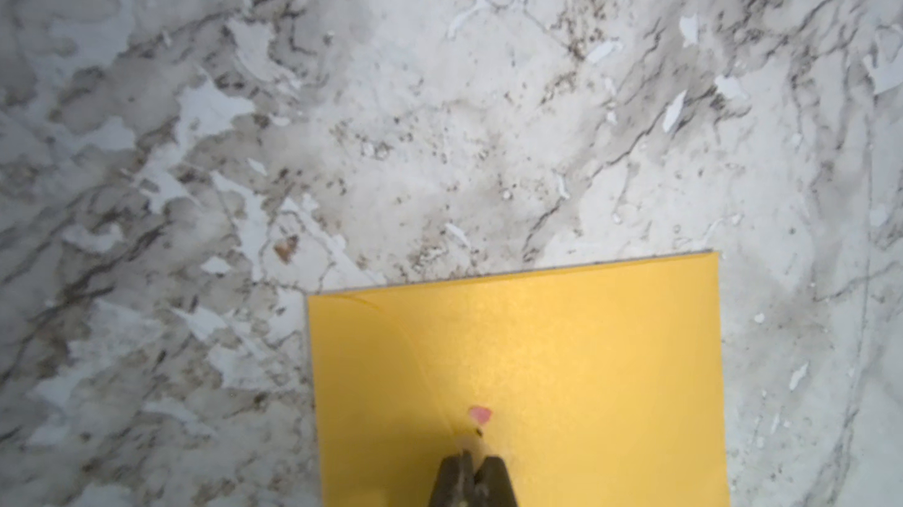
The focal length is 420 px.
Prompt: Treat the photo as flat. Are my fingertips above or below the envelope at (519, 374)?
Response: Below.

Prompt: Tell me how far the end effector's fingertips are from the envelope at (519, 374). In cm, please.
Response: About 2.4 cm.

